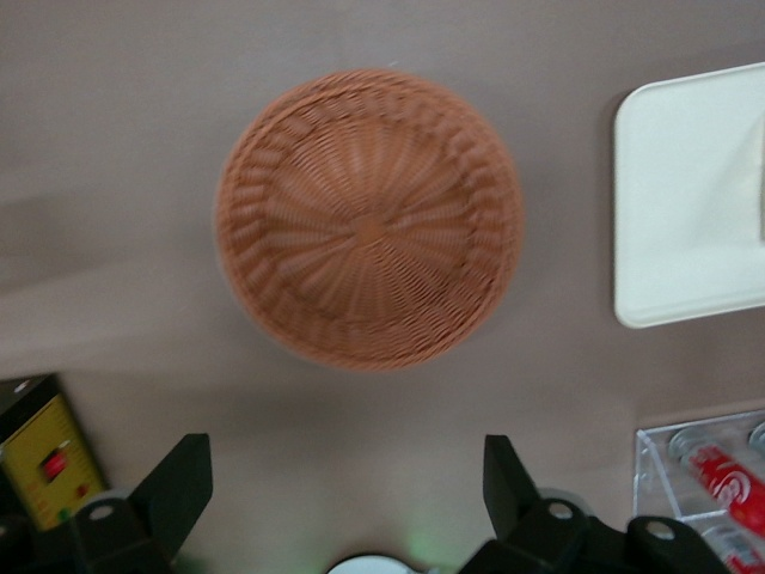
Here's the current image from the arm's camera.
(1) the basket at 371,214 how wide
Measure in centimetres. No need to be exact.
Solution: Somewhere near 29 cm.
